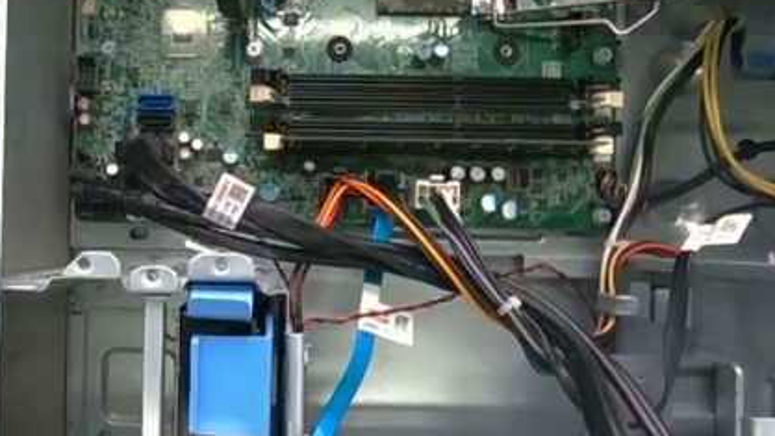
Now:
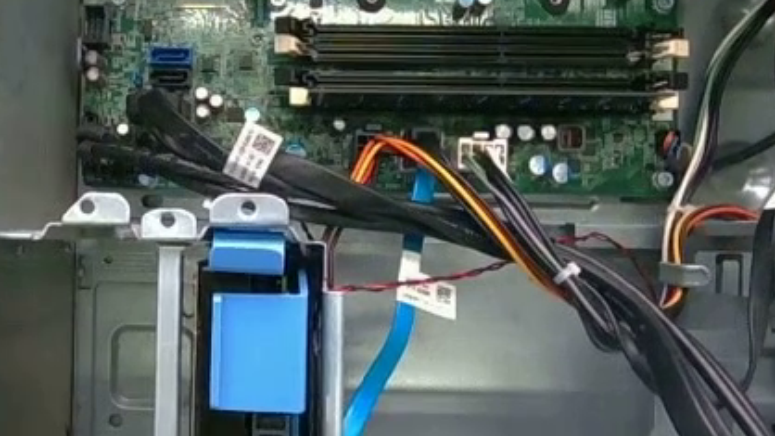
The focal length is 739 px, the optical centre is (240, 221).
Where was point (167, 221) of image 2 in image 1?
[152, 276]
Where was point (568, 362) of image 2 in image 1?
[517, 380]
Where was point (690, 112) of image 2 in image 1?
[626, 155]
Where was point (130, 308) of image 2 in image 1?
[118, 332]
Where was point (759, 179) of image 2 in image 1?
[690, 214]
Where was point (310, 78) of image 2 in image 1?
[283, 124]
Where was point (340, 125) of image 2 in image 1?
[310, 166]
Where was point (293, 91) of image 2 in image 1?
[267, 137]
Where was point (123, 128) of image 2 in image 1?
[112, 168]
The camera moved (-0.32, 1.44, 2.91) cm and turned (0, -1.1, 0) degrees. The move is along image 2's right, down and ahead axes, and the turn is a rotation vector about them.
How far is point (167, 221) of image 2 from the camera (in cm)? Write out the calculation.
Same point in image 1: (152, 276)
Lens distortion: small
Without the rotation = (152, 276) rotated by (0, 1.1, 0) degrees = (166, 276)
Shift in y = 276 − 221 = 55 px
Pixels from centre = 276 − 221 = 55 px
Depth = (focal length × move down − pixels from centre × move ahead) / shift = (739 × 1.44 − 55 × 2.91) / 55 = (1064.16 − 160.05) / 55 = 904.11 / 55 = 16.4 cm
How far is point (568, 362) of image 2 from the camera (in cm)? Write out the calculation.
Same point in image 1: (517, 380)
Lens distortion: small
Without the rotation = (517, 380) rotated by (0, 1.1, 0) degrees = (533, 381)
Shift in x = 533 − 568 = -35 px
Pixels from centre = 533 − 240 = 293 px
Depth = (focal length × move right − pixels from centre × move ahead) / shift = (739 × (-0.32) − 293 × 2.91) / (-35) = (-236.48 − 852.63) / (-35) = -1089.11 / (-35) = 31.1 cm
